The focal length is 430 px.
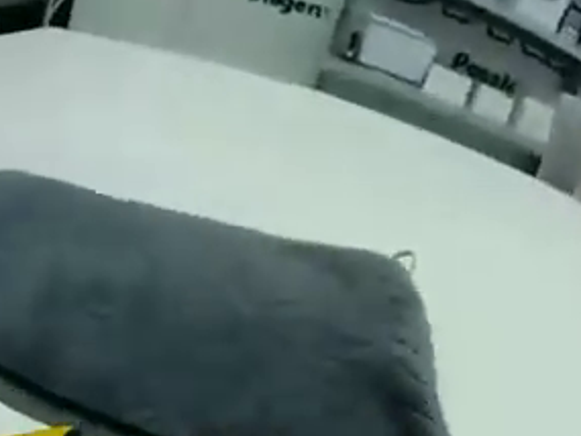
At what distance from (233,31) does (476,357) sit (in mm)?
2583

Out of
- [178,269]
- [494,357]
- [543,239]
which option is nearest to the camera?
[178,269]

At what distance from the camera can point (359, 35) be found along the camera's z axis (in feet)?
6.948

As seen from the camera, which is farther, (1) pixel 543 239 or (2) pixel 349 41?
(2) pixel 349 41

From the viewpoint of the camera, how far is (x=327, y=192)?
1.589ft

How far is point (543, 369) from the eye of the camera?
0.305 meters

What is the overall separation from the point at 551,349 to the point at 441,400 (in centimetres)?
16.6

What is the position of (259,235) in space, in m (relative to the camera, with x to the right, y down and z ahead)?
(-0.021, 0.012, 0.290)

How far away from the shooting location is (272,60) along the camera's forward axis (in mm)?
2557

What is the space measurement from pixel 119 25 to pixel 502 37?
239.3cm

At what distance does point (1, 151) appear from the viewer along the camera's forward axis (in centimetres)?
36.2

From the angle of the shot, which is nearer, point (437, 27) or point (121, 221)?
point (121, 221)

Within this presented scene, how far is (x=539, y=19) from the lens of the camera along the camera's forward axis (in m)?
1.662

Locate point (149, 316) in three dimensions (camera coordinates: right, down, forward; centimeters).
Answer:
(-7.2, 4.9, 20.6)

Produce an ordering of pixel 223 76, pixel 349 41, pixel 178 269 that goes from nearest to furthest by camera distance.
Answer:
pixel 178 269
pixel 223 76
pixel 349 41

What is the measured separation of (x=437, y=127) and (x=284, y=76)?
39.67 inches

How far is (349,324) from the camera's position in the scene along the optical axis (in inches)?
8.97

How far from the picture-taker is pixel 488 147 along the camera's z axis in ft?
8.435

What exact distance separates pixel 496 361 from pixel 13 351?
1.082 ft

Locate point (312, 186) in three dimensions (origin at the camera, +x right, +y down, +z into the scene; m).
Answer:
(0.025, -0.036, 0.490)

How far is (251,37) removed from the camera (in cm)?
250.3

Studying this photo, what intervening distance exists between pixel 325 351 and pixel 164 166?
0.958ft

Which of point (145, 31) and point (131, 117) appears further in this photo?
point (145, 31)
